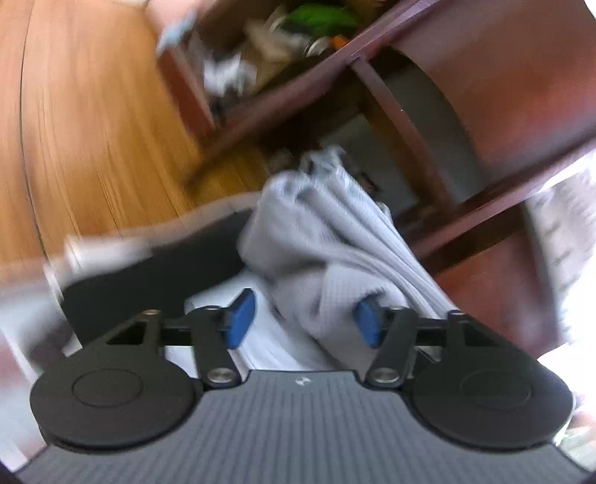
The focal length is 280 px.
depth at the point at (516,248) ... 430 millimetres
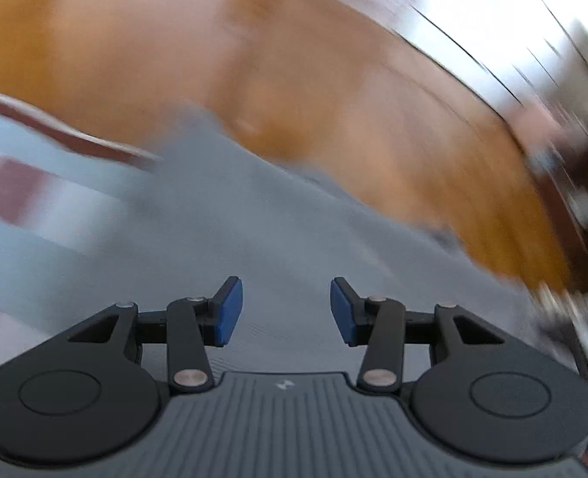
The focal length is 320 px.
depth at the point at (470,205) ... 513 millimetres
